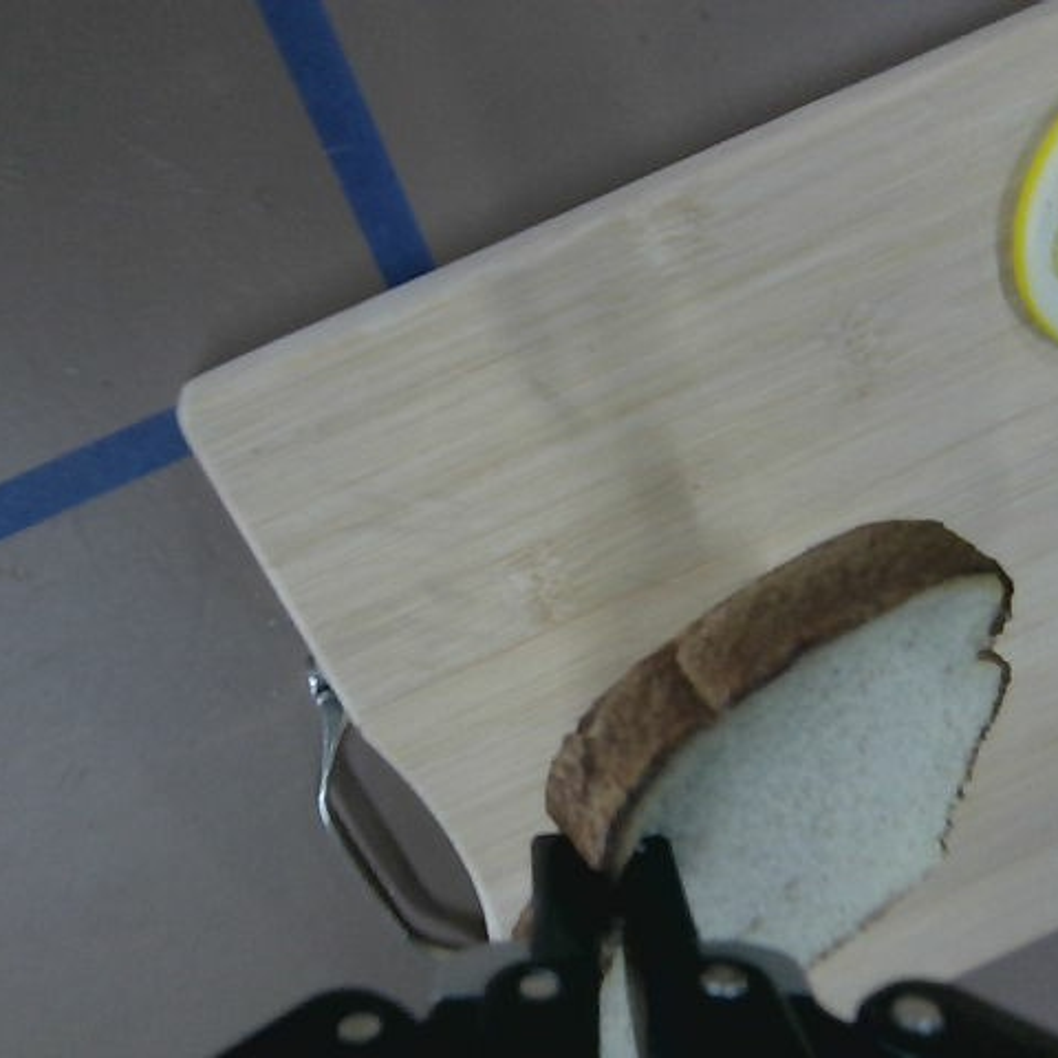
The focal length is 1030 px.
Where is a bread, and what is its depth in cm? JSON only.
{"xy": [796, 739], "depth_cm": 14.8}
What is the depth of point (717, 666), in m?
0.143
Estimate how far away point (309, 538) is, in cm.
19.3
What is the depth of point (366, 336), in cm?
18.0
